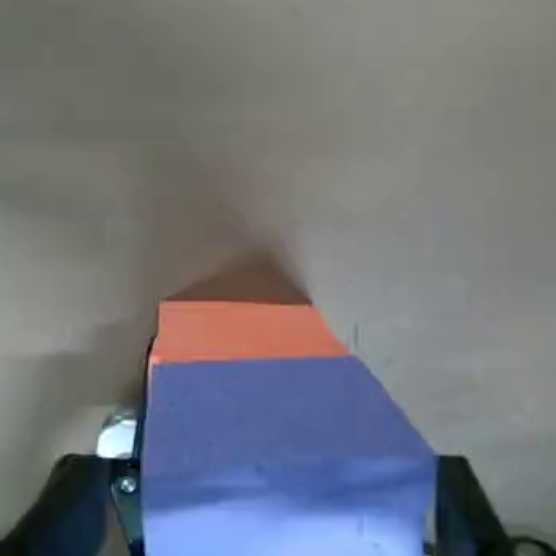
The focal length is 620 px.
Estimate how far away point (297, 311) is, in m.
0.227
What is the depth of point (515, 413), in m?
0.268
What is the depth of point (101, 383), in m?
0.235
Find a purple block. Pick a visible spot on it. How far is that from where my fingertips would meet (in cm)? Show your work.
Where the fingertips would meet: pixel (274, 465), depth ≈ 15.6 cm
Purple block: pixel (290, 478), depth ≈ 12.1 cm
Forward = object depth − fingertip depth = 12.1 − 15.6 = -3.5 cm
Right of the fingertips ≈ 0.5 cm
Down from the fingertips ≈ -0.9 cm
Straight-line distance = √(forward² + right² + down²) = √((-3.5)² + 0.5² + (-0.9)²) = 3.6 cm
